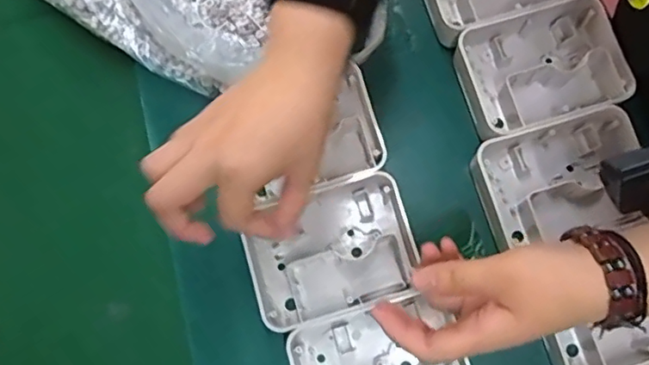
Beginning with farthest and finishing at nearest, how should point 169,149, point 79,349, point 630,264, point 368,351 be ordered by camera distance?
point 79,349 → point 368,351 → point 169,149 → point 630,264

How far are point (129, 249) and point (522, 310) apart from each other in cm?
35.8

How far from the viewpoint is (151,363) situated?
49.1cm

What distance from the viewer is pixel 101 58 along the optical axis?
54.0cm

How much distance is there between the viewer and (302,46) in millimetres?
302

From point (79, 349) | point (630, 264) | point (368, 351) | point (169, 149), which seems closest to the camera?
point (630, 264)

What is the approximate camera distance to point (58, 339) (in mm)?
492

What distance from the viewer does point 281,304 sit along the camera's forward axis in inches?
18.08

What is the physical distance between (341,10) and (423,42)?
0.739ft

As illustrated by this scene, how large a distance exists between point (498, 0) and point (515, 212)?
0.20 metres

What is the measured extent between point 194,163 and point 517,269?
181 mm

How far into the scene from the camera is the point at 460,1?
19.95 inches

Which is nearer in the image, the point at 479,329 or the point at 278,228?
the point at 479,329

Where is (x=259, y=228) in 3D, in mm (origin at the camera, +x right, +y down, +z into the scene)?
(-38, 27, 333)

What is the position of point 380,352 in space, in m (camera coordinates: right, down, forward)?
(0.044, 0.135, 0.444)

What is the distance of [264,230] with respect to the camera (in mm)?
335

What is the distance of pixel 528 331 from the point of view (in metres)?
0.29

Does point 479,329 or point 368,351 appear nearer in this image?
point 479,329

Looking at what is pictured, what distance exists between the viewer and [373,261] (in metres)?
0.46

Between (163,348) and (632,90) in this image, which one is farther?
(163,348)

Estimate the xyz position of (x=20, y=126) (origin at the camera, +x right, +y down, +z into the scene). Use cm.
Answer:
(-27.8, -5.1, 52.9)

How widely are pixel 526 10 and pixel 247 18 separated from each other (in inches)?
9.40

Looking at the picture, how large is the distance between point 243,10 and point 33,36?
209 mm
